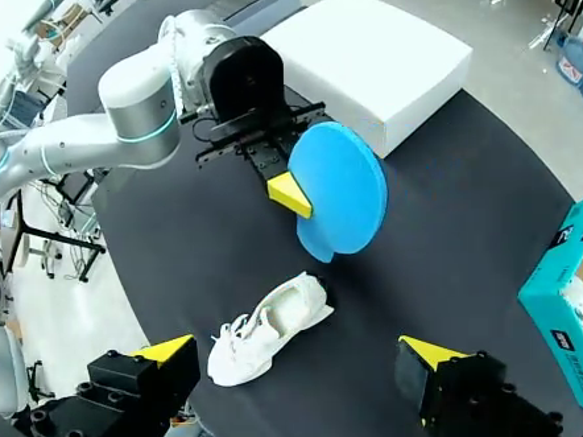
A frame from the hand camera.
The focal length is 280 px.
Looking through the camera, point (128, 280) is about 630 mm away.
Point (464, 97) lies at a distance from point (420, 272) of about 443 mm.
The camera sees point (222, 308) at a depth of 541 mm.
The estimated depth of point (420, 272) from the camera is 462 mm.
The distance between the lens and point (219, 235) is 587 mm.
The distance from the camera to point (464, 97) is 529 mm.
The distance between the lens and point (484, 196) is 464 mm.
